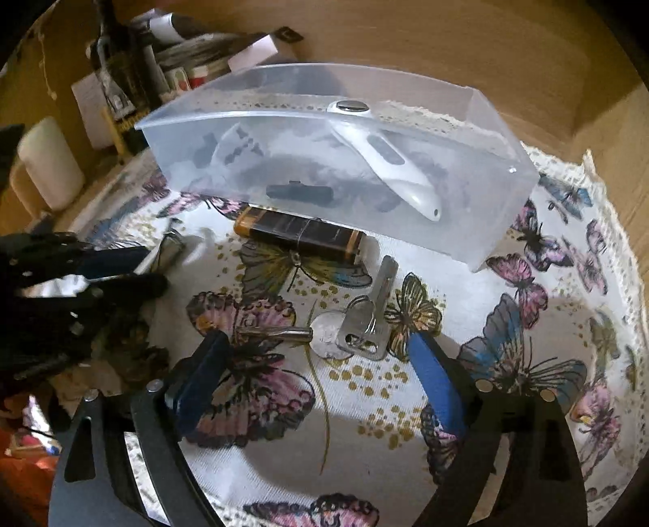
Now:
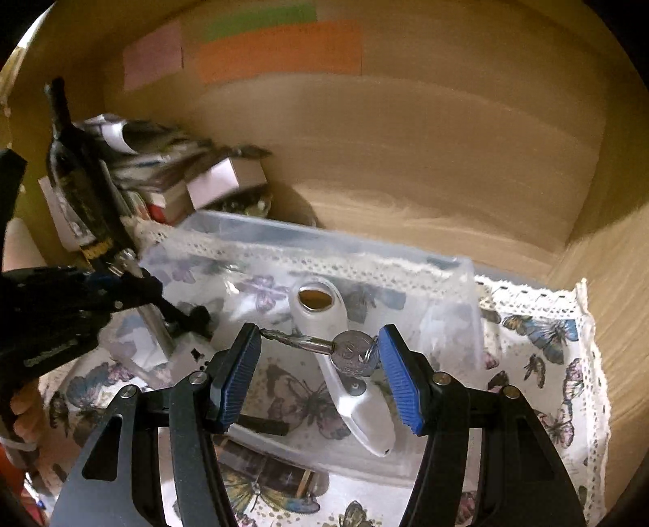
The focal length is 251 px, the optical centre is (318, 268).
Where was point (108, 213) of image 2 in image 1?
[148, 90]
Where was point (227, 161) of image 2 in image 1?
[267, 36]
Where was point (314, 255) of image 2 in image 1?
hidden
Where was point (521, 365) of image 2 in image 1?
[542, 200]
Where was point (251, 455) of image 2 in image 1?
[294, 217]
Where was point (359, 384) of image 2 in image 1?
[398, 157]
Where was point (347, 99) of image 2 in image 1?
out of view
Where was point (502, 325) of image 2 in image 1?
hidden
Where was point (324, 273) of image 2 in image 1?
hidden
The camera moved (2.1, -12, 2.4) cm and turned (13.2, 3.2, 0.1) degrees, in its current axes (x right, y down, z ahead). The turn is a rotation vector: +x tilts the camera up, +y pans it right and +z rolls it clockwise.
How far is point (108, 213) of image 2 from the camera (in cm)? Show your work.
In image 1: (148, 90)
Lens distortion: too large to triangulate
Estimated depth ~ 22.4 cm
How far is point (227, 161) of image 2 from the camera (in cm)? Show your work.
In image 1: (267, 36)
Lens distortion: too large to triangulate
Estimated depth ~ 23.7 cm
